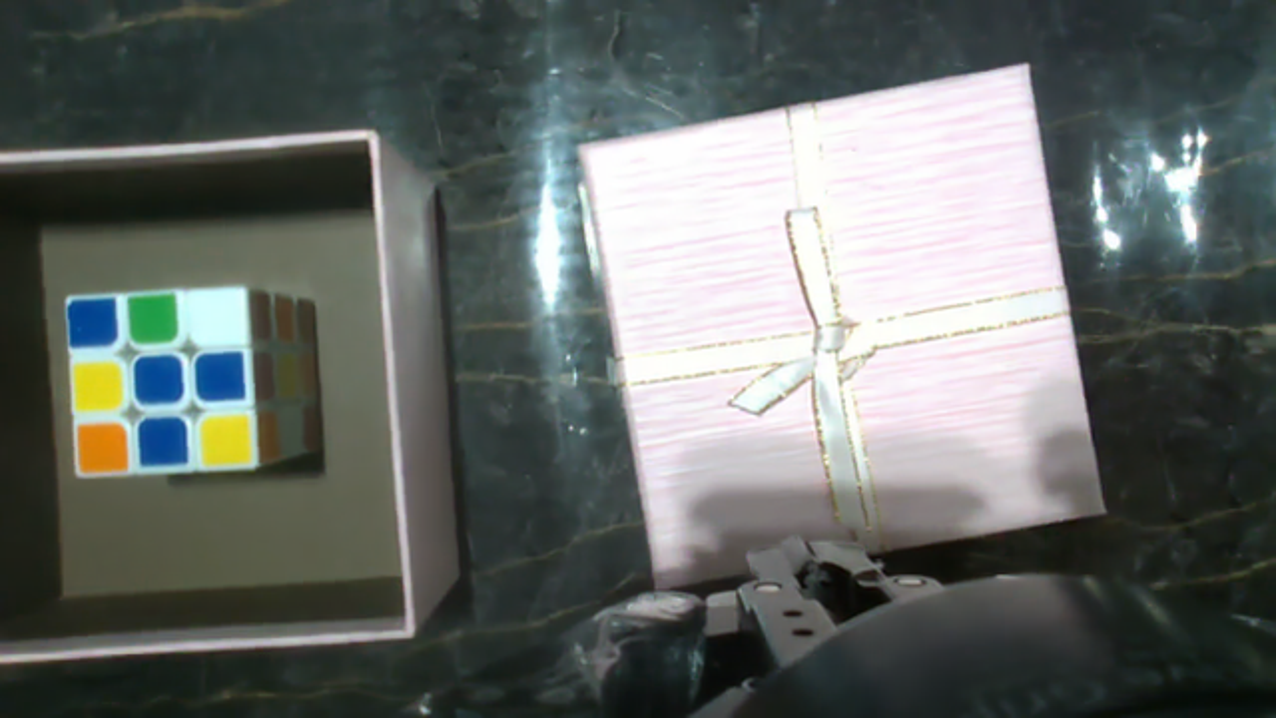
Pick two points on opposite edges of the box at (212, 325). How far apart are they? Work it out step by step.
Physical span ≈ 14.5 cm
Edges: (202, 144), (231, 646)
Apparent span = √((231 − 202)² + (646 − 144)²) = 503 px
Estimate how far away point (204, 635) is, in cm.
26.7
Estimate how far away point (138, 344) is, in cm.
27.3
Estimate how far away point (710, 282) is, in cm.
29.9
